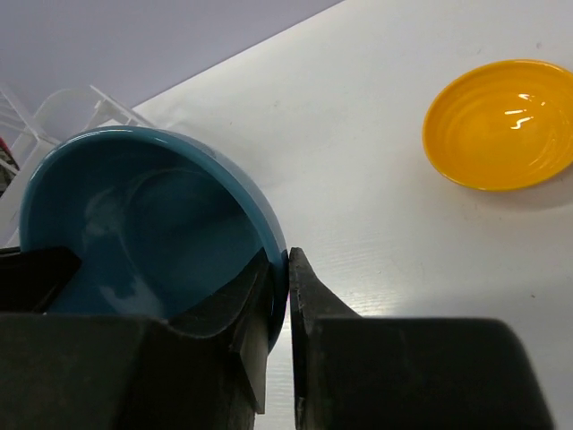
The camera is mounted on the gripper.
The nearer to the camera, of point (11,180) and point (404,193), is point (11,180).
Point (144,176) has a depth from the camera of 6 inches.
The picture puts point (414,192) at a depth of 15 inches.
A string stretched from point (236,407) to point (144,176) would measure 5 inches.
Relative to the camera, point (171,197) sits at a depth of 7 inches.
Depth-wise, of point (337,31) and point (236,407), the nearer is point (236,407).
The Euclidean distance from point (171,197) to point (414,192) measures 11 inches.
